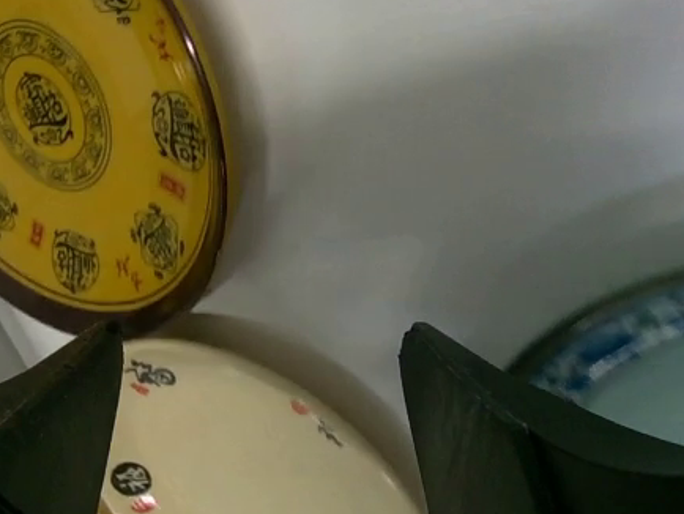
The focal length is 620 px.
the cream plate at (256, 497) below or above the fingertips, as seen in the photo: below
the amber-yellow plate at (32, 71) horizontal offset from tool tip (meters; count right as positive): -0.070
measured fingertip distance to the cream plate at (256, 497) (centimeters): 11.6
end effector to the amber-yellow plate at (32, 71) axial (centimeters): 8.3
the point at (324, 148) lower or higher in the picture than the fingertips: higher
